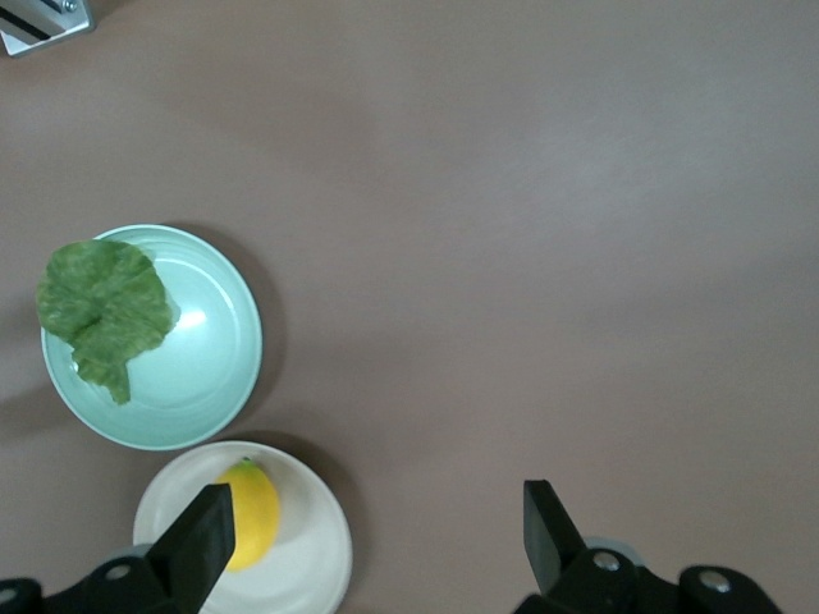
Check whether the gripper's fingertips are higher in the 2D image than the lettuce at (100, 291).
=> No.
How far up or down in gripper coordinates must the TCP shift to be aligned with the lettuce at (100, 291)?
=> Move the gripper 4.5 cm up.
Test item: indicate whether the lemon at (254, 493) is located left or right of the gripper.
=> The lemon at (254, 493)? left.
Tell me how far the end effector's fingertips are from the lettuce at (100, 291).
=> 37.4 cm away.
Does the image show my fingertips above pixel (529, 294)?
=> No.
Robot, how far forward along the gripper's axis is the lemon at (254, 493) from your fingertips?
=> Roughly 24.4 cm.
